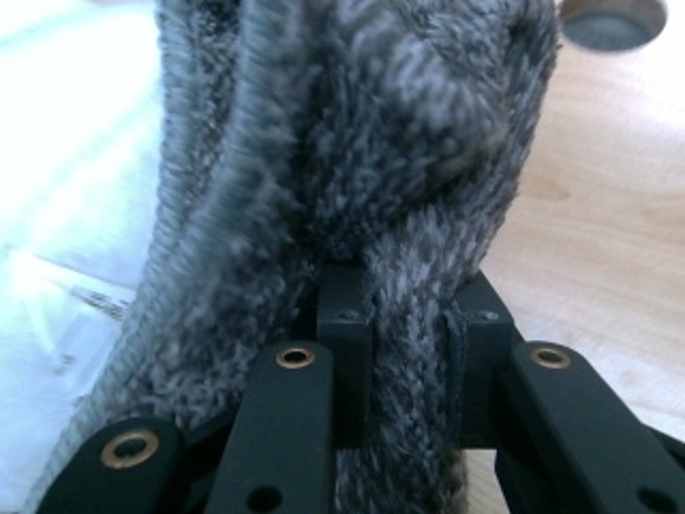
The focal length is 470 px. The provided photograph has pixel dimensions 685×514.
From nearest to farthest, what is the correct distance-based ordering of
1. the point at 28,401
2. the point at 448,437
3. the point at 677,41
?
the point at 448,437
the point at 28,401
the point at 677,41

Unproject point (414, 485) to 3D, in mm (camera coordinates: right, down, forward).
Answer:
(13, 41, 82)

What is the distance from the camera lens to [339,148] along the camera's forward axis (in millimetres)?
88

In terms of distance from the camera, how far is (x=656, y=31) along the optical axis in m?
0.22

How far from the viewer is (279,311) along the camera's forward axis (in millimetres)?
96

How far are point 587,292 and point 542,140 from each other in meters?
0.07

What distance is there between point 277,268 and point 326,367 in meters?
0.03

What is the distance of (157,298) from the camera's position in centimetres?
9.6

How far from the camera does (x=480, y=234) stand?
9.0 cm

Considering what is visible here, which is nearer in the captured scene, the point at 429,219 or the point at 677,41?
the point at 429,219

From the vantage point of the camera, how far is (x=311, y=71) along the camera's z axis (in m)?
0.08

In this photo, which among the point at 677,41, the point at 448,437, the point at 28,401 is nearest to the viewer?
the point at 448,437

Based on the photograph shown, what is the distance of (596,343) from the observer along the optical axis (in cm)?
16.3

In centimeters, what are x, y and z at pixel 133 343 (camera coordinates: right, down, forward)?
(-4.3, 1.8, 9.7)

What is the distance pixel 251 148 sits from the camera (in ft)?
0.28

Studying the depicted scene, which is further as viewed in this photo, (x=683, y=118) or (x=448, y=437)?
(x=683, y=118)

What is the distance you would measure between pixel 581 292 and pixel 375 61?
13.3 centimetres

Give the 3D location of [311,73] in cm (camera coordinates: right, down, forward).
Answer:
(-0.6, -3.3, 8.4)

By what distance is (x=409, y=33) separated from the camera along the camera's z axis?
8.1 centimetres

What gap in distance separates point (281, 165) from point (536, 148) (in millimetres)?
154

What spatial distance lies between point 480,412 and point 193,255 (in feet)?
0.20

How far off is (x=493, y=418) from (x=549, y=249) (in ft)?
0.40

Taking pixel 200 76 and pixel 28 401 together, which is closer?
pixel 200 76
